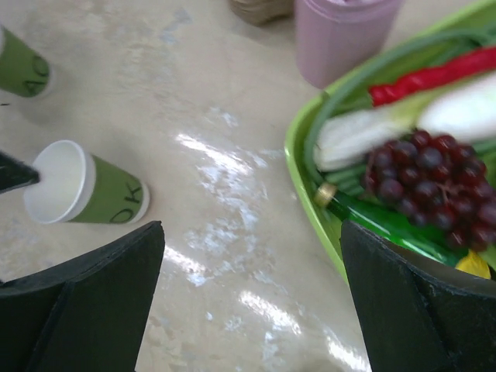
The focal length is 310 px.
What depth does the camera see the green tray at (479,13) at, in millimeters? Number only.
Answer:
303
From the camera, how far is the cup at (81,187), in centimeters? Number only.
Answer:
28.7
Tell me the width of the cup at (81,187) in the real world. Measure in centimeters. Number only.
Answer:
7.4
